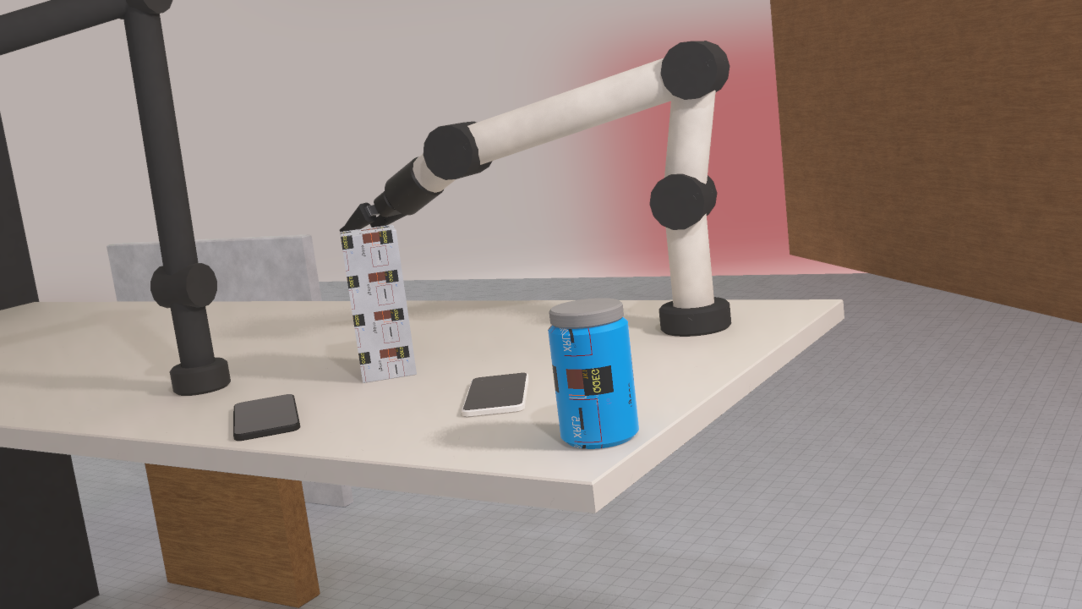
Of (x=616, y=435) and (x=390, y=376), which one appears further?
(x=390, y=376)

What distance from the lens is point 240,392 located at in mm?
1486

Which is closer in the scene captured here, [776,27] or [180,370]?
[180,370]

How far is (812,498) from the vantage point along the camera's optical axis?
9.289 feet

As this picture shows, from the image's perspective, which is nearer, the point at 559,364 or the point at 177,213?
the point at 559,364

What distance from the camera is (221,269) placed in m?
3.21

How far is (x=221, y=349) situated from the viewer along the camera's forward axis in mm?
1786

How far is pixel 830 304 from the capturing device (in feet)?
5.21

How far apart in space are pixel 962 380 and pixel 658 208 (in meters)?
2.53

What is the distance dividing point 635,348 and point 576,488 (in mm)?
487

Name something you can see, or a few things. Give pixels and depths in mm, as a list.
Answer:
- jar (592, 373): 1060 mm
- phone (496, 395): 1285 mm

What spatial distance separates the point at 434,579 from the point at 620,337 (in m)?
1.70

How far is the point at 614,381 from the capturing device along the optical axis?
1.07m

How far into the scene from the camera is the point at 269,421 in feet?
4.23

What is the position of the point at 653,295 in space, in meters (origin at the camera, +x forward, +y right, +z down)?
(5.704, 0.569, -0.045)

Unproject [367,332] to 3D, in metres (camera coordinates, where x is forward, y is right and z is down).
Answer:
(1.443, -0.223, 0.036)

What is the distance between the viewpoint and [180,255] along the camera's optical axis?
1.48 metres

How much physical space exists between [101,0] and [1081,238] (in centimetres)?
371.0
